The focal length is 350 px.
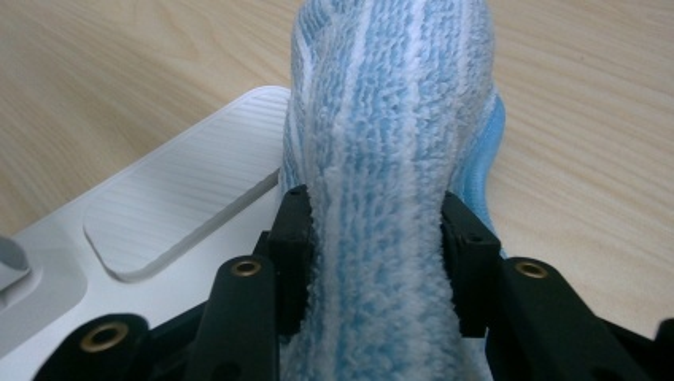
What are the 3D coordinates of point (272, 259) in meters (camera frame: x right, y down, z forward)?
(-0.013, 0.014, 0.072)

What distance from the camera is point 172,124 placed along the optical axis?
167 millimetres

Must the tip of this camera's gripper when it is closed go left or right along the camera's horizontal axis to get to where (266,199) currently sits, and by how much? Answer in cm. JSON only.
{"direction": "left", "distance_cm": 3.5}

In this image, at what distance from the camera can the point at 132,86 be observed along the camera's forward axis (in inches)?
7.14

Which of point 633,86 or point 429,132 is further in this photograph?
point 633,86

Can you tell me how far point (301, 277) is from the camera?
7.2 cm

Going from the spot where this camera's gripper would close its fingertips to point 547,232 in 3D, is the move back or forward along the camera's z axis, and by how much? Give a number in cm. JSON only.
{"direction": "forward", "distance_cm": 2.3}

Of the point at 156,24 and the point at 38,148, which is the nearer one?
the point at 38,148

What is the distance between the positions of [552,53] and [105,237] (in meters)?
0.23

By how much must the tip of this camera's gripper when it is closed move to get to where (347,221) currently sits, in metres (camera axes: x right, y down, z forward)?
(-0.007, 0.000, -0.039)

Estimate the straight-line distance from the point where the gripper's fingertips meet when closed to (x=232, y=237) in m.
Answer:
0.05

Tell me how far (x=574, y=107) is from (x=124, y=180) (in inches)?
8.08

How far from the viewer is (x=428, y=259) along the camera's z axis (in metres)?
0.07

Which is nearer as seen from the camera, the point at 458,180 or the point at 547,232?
the point at 458,180

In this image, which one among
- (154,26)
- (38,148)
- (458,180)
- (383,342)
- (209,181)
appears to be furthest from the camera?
(154,26)

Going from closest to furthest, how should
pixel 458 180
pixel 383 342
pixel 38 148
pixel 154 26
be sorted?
pixel 383 342 → pixel 458 180 → pixel 38 148 → pixel 154 26

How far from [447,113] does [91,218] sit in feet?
0.42

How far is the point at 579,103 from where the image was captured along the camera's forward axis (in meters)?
0.17

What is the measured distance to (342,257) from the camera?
0.07 m

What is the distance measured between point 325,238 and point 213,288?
0.02 metres

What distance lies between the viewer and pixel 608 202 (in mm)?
141

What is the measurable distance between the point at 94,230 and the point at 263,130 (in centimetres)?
7.2

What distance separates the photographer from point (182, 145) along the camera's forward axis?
0.464ft

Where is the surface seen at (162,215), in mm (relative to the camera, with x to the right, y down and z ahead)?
(-64, 9, 127)

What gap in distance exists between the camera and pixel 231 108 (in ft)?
0.49

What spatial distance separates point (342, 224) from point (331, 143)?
0.060ft

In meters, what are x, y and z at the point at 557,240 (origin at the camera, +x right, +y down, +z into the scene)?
(0.086, 0.020, 0.134)
